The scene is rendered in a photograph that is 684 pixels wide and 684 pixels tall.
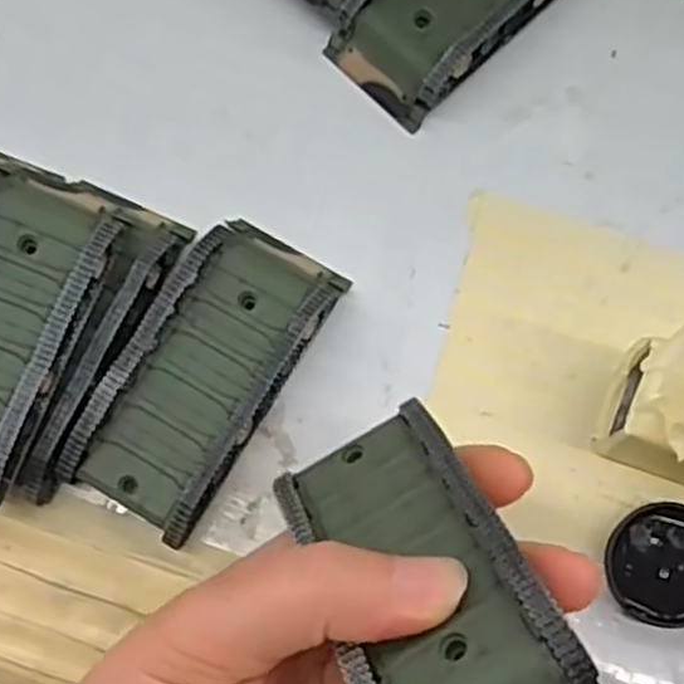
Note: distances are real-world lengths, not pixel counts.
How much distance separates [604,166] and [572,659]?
0.19 m

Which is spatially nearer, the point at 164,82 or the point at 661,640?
the point at 661,640

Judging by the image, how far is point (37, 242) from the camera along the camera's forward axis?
0.27 meters

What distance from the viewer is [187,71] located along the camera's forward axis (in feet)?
1.06

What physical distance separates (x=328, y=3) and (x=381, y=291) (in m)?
0.10

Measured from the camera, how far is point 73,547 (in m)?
0.27

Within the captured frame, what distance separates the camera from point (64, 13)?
0.33 m

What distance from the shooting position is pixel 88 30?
0.33 meters

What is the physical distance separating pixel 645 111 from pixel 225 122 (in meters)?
0.14

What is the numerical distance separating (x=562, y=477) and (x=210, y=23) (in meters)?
0.20

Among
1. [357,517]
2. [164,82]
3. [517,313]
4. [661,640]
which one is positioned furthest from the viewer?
[164,82]

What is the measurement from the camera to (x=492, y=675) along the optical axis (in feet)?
0.54

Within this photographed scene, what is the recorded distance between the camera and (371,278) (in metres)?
0.29

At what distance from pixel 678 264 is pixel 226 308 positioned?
145 mm

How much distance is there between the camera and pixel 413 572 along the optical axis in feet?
0.58

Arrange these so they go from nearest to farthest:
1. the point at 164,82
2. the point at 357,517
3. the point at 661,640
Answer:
1. the point at 357,517
2. the point at 661,640
3. the point at 164,82

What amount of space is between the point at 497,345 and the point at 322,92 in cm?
10.7

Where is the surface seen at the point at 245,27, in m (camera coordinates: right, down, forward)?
(-0.033, -0.108, 0.327)

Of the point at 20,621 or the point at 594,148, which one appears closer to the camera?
the point at 20,621

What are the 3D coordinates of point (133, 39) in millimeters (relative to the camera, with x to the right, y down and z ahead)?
(-71, -103, 325)

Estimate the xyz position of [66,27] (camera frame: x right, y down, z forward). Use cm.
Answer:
(-9.5, -10.7, 32.6)

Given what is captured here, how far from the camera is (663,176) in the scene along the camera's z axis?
0.979 feet

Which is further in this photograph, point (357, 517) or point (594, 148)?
point (594, 148)
